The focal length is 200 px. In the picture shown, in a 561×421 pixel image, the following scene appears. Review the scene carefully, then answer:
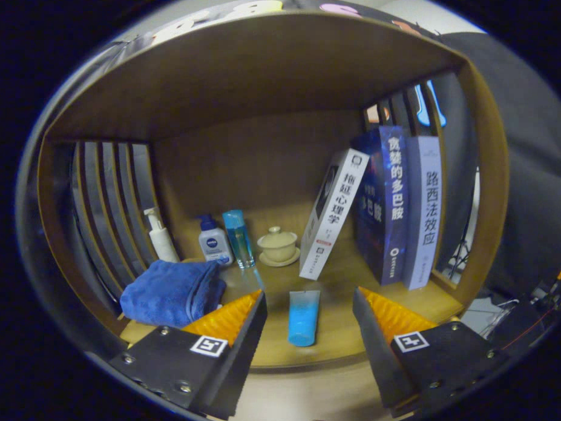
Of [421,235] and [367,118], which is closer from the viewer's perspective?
[421,235]

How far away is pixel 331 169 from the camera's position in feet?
1.260

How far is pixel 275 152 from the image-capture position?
43.3 centimetres

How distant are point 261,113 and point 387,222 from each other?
35.7 cm

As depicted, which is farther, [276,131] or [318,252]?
[276,131]

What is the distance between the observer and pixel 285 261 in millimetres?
383

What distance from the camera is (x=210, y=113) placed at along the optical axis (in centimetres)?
32.9

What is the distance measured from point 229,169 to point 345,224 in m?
0.310

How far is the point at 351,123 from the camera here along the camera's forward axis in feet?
1.361

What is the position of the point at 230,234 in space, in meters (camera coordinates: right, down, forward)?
(-0.103, 0.055, 0.391)

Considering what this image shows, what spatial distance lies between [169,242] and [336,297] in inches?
14.25

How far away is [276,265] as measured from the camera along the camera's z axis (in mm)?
380

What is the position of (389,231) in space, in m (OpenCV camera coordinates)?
(0.146, 0.032, 0.238)

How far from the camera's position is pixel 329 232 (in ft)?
0.969

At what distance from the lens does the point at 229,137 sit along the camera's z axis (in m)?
0.421

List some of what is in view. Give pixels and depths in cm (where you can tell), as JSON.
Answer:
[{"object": "wooden countertop", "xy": [342, 282], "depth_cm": 30.2}, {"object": "white pump bottle", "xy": [161, 237], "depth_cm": 37.3}, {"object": "clear blue bottle", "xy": [238, 237]}, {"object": "blue-capped bottle", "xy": [214, 241], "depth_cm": 40.8}, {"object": "saucer", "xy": [276, 264], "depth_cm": 38.0}, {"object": "blue tube", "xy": [303, 317], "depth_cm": 20.8}]

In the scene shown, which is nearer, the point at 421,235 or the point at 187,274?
the point at 421,235

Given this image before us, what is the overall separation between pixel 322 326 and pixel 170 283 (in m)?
0.247
